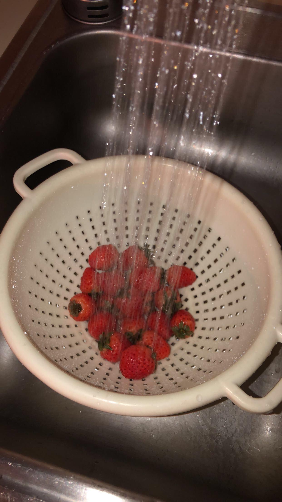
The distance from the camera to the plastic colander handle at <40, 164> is 522 mm.
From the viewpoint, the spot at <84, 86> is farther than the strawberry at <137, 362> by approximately 128 mm.
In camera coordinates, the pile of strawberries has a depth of 545 mm.
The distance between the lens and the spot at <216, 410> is 550 mm.
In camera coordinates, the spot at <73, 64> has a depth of 603 mm.
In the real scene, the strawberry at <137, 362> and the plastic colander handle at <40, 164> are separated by 198 mm, point to point.
